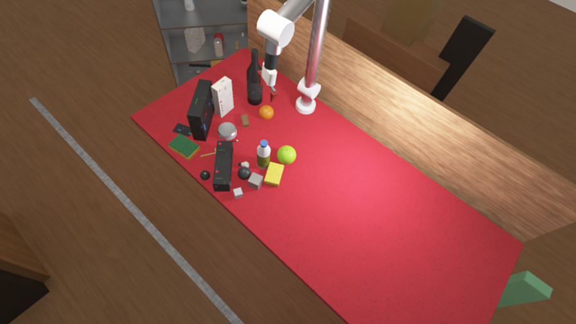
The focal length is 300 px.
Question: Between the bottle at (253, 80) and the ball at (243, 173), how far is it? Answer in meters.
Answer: 0.43 m

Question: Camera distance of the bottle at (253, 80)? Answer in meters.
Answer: 1.38 m

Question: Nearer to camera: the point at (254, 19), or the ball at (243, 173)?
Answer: the ball at (243, 173)

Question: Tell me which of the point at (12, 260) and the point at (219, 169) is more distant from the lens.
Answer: the point at (12, 260)

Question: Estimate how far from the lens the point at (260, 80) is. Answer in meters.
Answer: 1.10 m

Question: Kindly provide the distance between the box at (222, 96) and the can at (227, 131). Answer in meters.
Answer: 0.16 m

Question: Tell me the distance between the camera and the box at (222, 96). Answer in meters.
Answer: 1.37 m

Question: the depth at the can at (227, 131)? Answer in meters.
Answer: 1.38 m

